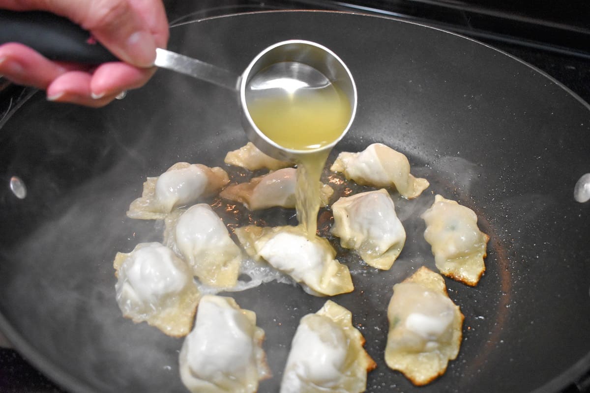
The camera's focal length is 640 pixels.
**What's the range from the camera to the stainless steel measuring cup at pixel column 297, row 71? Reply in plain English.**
The camera is separated from the stainless steel measuring cup at pixel column 297, row 71 by 34.0 centimetres.

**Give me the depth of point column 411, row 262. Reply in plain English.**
From where the picture was taken, point column 411, row 262 is about 35.5 centimetres away.

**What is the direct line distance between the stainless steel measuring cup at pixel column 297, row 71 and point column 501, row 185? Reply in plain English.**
The Euclidean distance from the stainless steel measuring cup at pixel column 297, row 71 to point column 501, row 185 measures 14.2 centimetres.

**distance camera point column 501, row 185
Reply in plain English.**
The distance from the camera to point column 501, row 185 is 37.9 centimetres.

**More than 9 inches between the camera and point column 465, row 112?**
yes

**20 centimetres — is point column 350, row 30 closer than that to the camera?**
no

